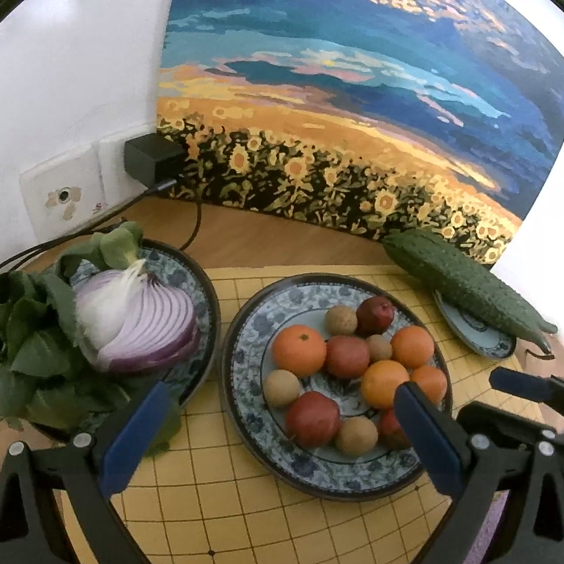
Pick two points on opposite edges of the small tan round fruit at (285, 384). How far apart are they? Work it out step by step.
Actual size ≈ 2.2 cm
Edges: (264, 395), (298, 379)
Size in the image = sqrt((298 - 264)^2 + (395 - 379)^2) = 38 px
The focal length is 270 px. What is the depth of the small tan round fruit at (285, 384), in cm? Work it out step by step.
Depth = focal length * actual size / size in the image = 270 * 2.2 / 38 = 15.6 cm
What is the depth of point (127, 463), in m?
0.065
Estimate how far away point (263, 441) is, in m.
0.142
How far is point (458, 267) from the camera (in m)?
0.235
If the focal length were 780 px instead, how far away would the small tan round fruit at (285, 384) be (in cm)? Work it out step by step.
Depth = focal length * actual size / size in the image = 780 * 2.2 / 38 = 45.2 cm
